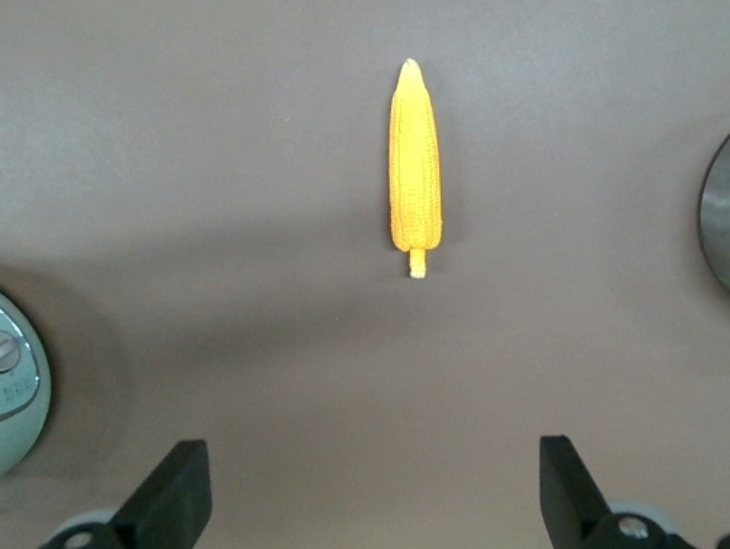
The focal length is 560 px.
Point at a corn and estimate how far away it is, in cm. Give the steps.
Position in the image: (415, 187)
Opposite edges: (409, 60), (418, 277)
Size in the image = sqrt((418 - 409)**2 + (277 - 60)**2) = 217 px
Physical size ~ 20.7 cm
Depth = focal length * physical size / size in the image = 560 * 20.7 / 217 = 53.4 cm
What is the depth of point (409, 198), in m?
0.527
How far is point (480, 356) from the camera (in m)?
0.594
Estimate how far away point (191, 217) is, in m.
0.572
